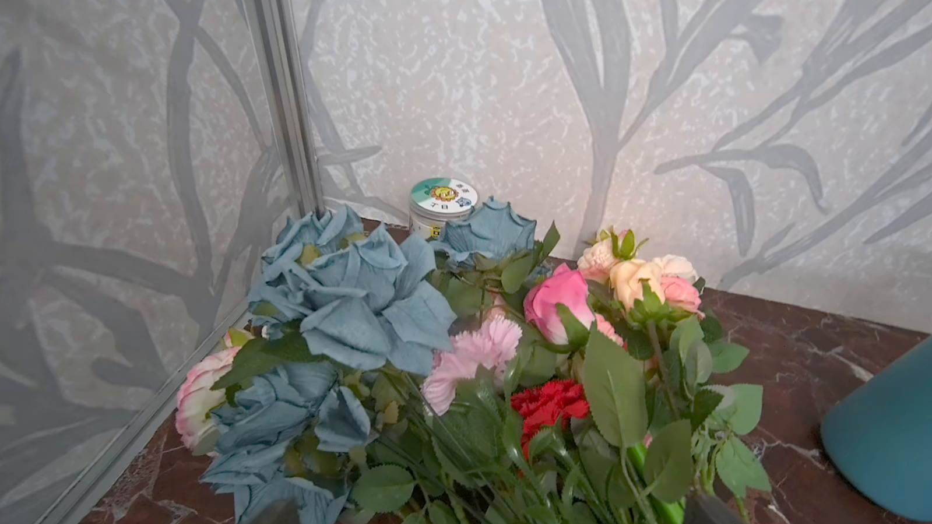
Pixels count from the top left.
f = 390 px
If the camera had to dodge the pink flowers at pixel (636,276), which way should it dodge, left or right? left
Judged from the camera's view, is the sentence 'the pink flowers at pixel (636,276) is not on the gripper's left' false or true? true
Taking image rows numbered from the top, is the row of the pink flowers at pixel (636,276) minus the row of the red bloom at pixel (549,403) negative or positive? negative
